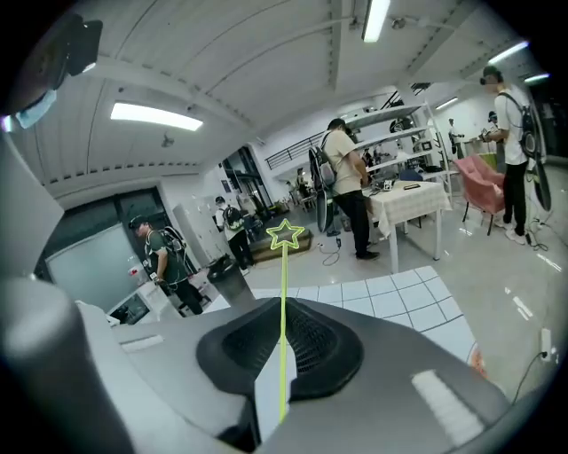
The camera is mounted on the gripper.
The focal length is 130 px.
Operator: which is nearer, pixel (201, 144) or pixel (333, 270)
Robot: Pixel (333, 270).
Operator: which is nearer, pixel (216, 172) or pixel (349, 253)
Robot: Pixel (349, 253).
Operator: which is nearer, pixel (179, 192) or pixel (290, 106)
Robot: Pixel (290, 106).
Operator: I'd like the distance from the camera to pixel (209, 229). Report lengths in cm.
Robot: Approximately 265 cm.
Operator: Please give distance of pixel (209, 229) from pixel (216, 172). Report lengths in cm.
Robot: Approximately 219 cm.
